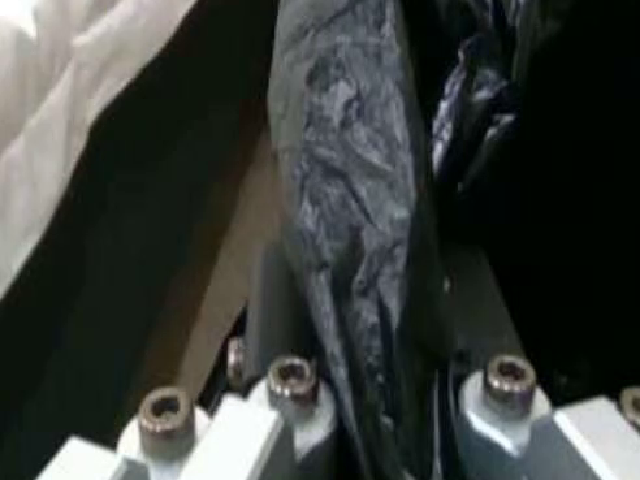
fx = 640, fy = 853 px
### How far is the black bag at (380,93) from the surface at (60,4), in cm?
28.7cm

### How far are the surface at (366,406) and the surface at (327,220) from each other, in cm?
2.4cm

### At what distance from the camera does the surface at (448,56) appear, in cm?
12.3cm

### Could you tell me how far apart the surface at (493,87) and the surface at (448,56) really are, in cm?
1.0cm

